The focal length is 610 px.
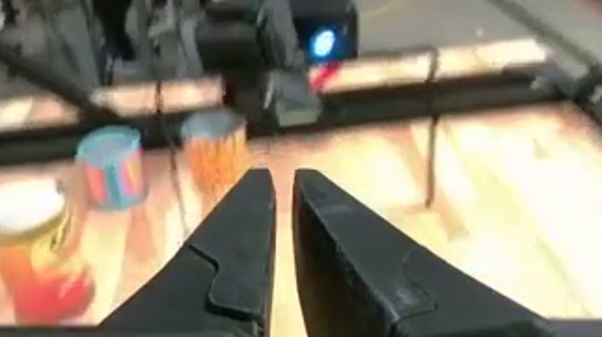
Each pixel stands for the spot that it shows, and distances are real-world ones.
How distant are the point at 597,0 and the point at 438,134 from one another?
3036 mm

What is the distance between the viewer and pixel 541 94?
71.4cm

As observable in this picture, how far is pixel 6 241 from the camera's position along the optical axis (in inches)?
16.79

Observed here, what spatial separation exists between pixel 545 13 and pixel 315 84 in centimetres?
277.3

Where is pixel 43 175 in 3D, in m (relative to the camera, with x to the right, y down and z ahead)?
(-0.292, 0.009, 0.668)

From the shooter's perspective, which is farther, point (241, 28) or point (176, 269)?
point (241, 28)

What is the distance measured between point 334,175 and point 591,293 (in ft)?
0.813

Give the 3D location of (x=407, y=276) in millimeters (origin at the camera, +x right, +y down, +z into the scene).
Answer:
(11, 12, 70)

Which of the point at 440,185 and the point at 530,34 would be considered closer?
the point at 440,185

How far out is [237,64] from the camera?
64.4cm

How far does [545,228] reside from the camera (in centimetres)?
54.5

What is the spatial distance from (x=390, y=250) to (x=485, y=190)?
0.544 m

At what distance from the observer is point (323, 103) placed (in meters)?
0.722

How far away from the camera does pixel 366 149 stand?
67.0 centimetres

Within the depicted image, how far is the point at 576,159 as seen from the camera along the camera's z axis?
0.629m

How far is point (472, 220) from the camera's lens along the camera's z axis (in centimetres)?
56.0

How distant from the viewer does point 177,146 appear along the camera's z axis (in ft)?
2.290

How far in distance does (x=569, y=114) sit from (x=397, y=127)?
188 mm

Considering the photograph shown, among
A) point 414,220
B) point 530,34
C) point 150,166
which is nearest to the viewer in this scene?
point 414,220

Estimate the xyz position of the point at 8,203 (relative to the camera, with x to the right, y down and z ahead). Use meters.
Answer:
(-0.226, 0.028, 0.452)

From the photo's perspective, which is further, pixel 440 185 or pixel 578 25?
pixel 578 25

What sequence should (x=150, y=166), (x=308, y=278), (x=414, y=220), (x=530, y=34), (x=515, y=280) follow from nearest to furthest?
(x=308, y=278) → (x=515, y=280) → (x=414, y=220) → (x=150, y=166) → (x=530, y=34)

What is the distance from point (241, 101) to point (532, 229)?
1.033ft
